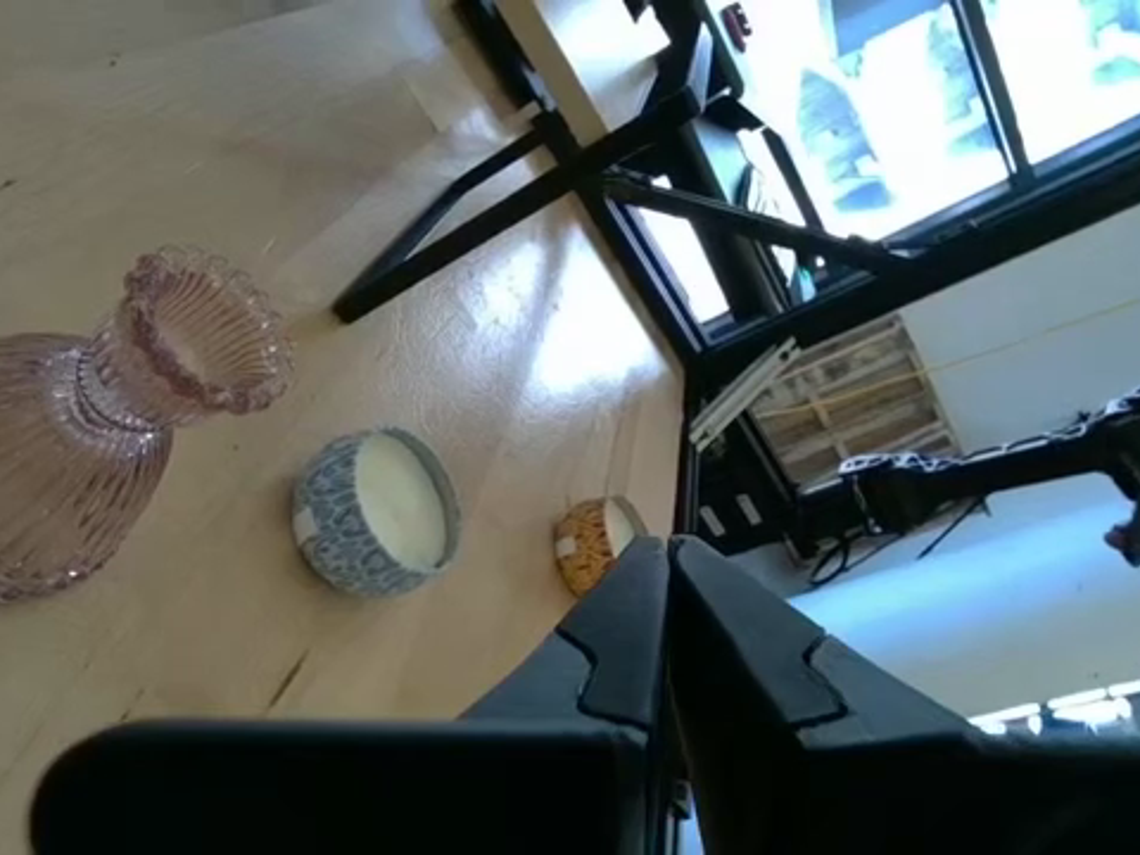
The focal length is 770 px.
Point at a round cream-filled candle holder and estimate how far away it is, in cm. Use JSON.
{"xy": [374, 497], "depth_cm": 27.0}
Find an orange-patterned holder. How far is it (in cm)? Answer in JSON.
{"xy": [599, 523], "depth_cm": 42.0}
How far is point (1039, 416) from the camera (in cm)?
272.2
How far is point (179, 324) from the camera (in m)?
0.16
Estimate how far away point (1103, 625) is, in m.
2.57
